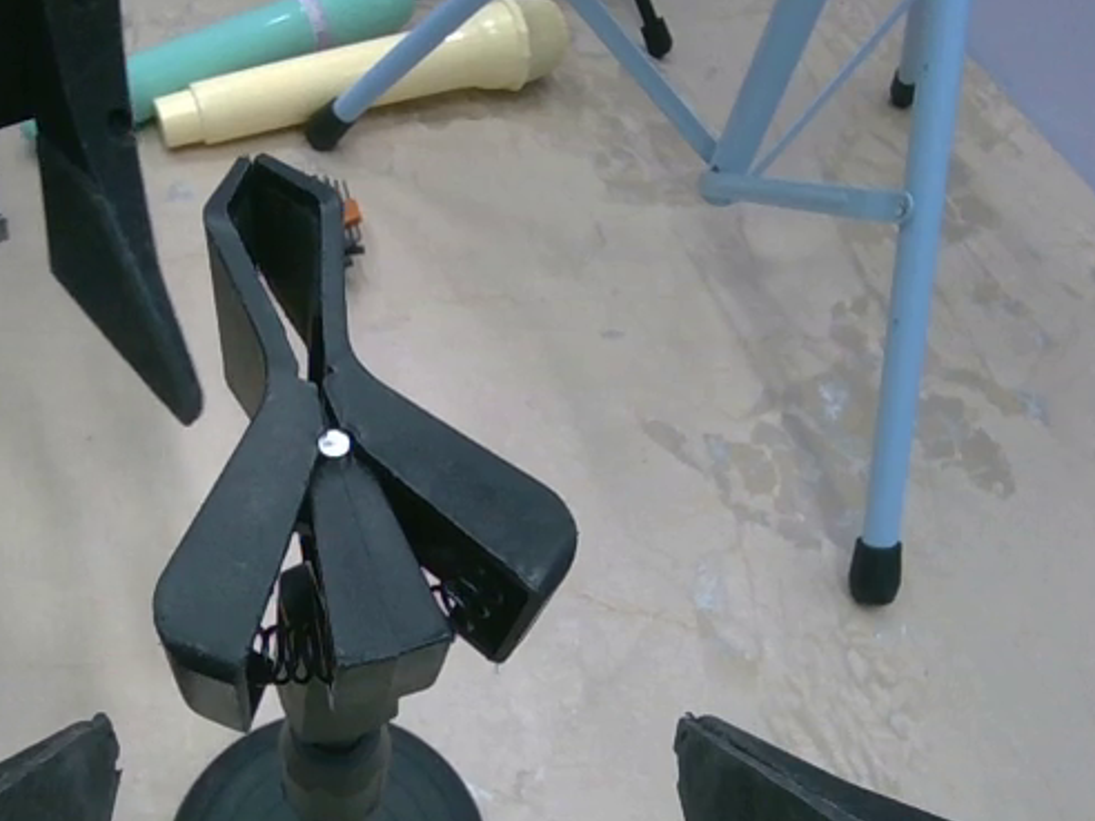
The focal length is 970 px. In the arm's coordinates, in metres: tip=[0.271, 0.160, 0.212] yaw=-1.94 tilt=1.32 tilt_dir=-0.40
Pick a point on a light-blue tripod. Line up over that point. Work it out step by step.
Light-blue tripod: pixel (933, 7)
Going straight down, the gripper lands at: (395, 745)
Gap right in the picture: about 0.182 m
Gap up in the picture: about 0.261 m
Picture right, in the arm's axes = (cos(yaw), sin(yaw)) = (cos(-1.94), sin(-1.94)) = (-0.361, -0.933)
Picture up, in the arm's axes = (-sin(yaw), cos(yaw)) = (0.933, -0.361)
Move = gap right * picture right + gap up * picture up = 0.182 * (-0.361, -0.933) + 0.261 * (0.933, -0.361) = (0.178, -0.264) m
Target = tip + move = (0.271, 0.160) + (0.178, -0.264) = (0.449, -0.104) m
Distance to move = sqrt(0.178^2 + (-0.264)^2) = 0.318 m
Lined up to begin with (within 0.02 m)? 0.318 >= 0.02, so no
